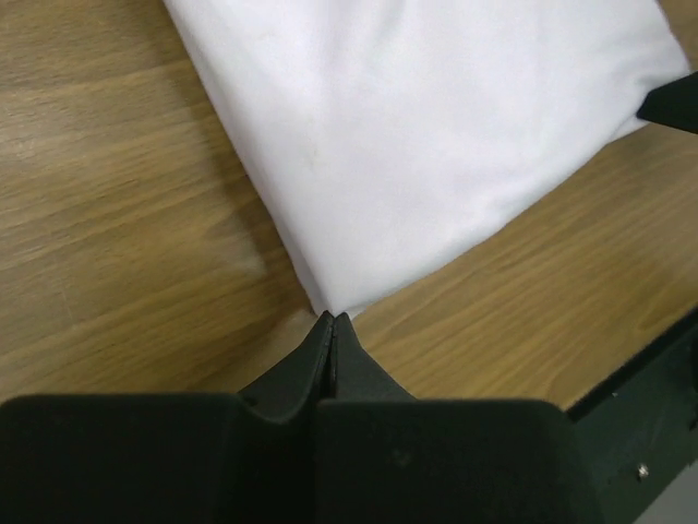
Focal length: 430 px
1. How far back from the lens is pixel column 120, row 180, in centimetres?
It's 13.1 centimetres away.
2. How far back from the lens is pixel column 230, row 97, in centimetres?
It's 12.9 centimetres away.
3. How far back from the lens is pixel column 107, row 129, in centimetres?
It's 12.8 centimetres away.
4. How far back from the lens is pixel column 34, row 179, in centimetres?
It's 12.1 centimetres away.
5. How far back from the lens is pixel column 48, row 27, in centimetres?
It's 11.7 centimetres away.
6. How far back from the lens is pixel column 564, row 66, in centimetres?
It's 18.5 centimetres away.
